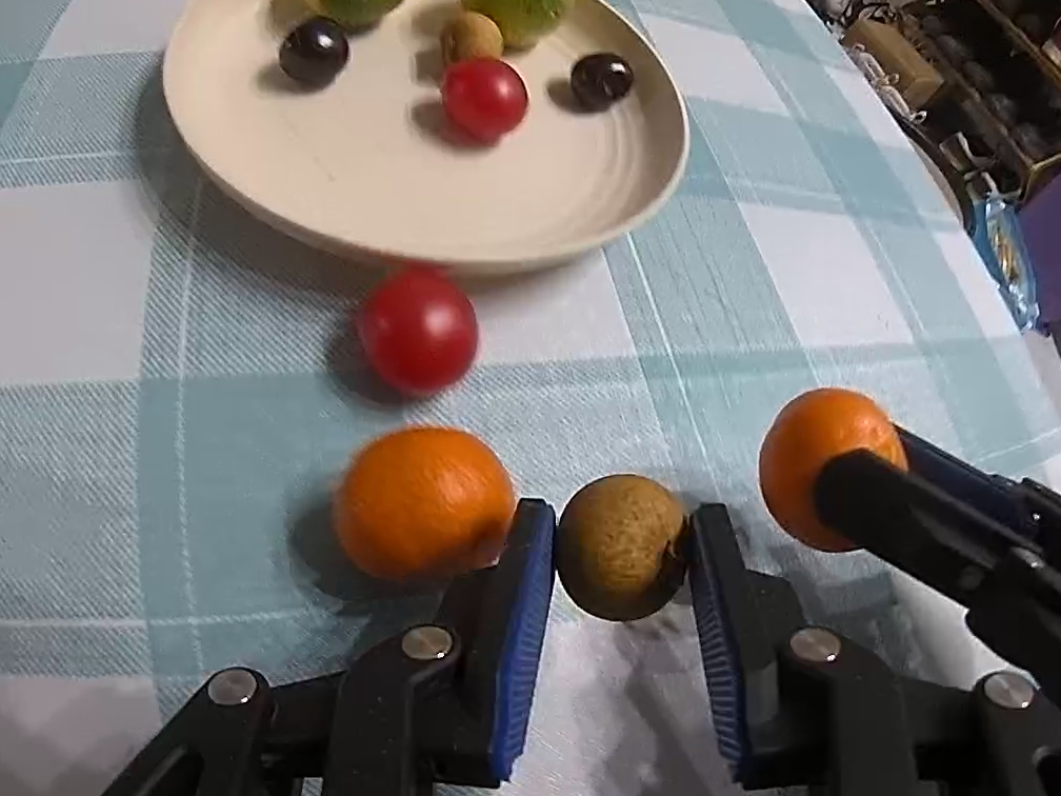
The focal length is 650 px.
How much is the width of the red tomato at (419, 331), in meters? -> 0.034 meters
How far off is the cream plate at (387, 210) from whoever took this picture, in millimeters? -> 218 millimeters
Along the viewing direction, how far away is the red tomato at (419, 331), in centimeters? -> 17.1 centimeters
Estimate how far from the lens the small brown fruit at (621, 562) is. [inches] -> 4.9 inches
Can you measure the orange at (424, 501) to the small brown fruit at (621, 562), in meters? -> 0.045 meters
